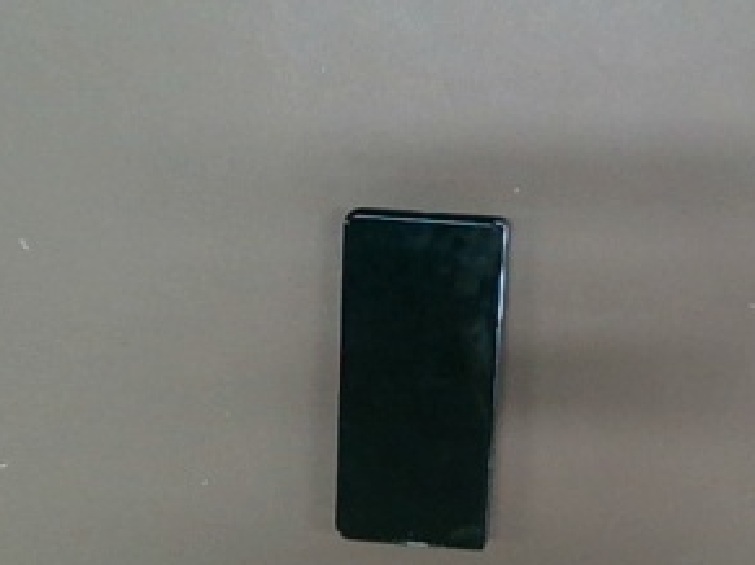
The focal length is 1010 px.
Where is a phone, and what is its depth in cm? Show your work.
Pixel: (421, 273)
Endpoints: (406, 542), (427, 213)
Size in the image = √((427 − 406)² + (542 − 213)²) = 330 px
Real size ≈ 15.6 cm
Depth = focal length × real size / size in the image = 1010 × 15.6 / 330 = 47.7 cm
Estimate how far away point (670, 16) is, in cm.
42.4
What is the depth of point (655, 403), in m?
0.465
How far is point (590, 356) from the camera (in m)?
0.460
